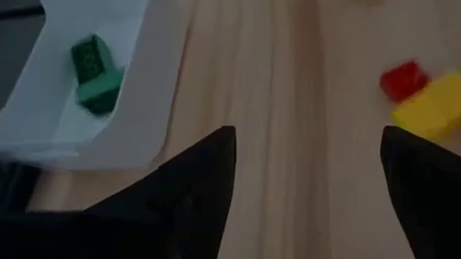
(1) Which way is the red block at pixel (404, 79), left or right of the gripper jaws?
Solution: Hmm, right.
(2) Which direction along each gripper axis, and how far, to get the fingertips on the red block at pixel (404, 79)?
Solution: You'd move 0.087m to the right, 0.036m down and 0.165m forward.
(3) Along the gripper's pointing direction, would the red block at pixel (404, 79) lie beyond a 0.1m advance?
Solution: yep
